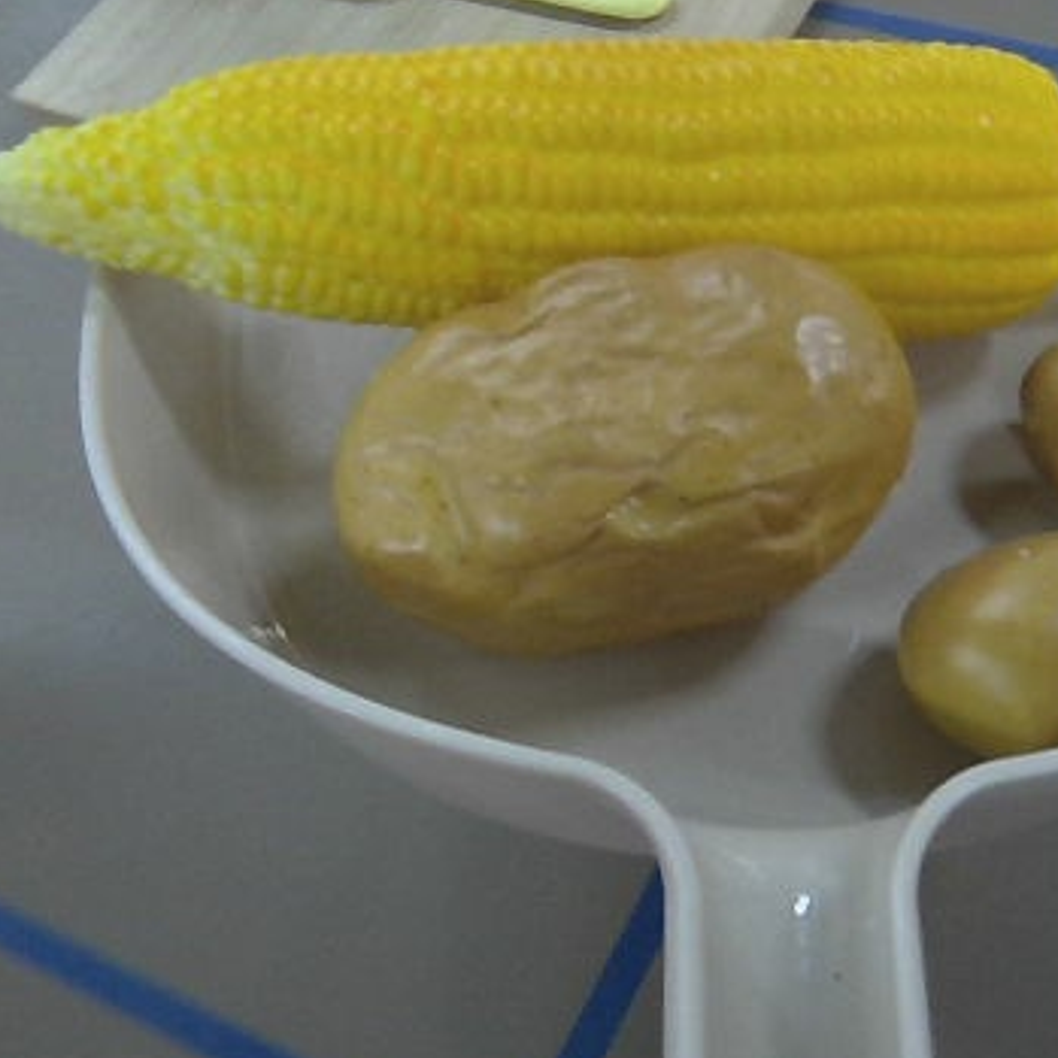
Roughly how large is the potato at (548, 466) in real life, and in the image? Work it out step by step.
Real size ≈ 8.3 cm
Endpoints: (339, 513), (910, 386)
Size in the image = √((910 - 339)² + (513 - 386)²) = 585 px
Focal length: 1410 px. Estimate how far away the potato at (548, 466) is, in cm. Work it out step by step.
Depth = focal length × real size / size in the image = 1410 × 8.3 / 585 = 20.0 cm
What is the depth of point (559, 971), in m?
0.337
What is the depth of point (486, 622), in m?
0.200
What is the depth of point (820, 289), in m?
0.202
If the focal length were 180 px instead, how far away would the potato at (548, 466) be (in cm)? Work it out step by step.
Depth = focal length × real size / size in the image = 180 × 8.3 / 585 = 2.6 cm
